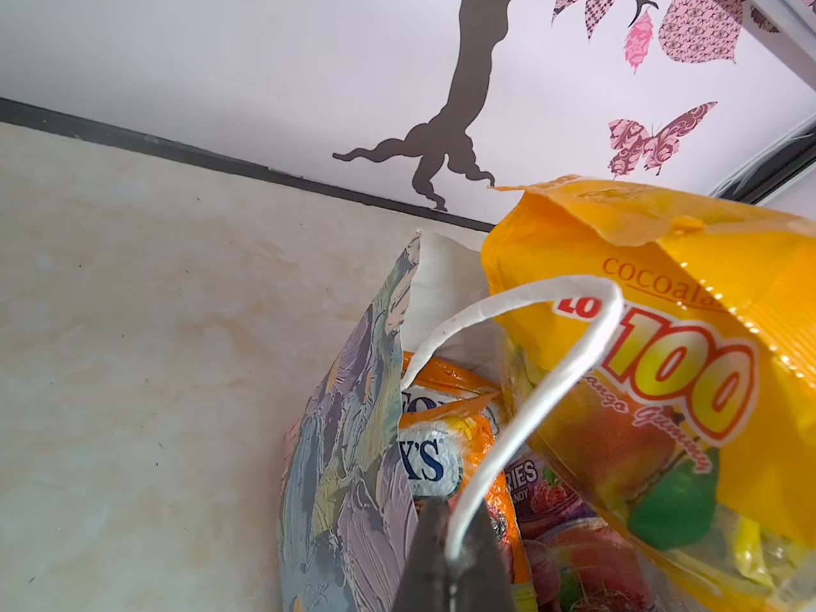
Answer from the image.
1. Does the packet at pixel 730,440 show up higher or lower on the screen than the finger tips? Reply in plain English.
In the image, the packet at pixel 730,440 appears higher than the finger tips.
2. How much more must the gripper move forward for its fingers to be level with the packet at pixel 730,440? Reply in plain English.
Roughly 21 millimeters.
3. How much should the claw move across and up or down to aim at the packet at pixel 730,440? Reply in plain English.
Needs 75 millimeters right and 2 millimeters up to point at the packet at pixel 730,440.
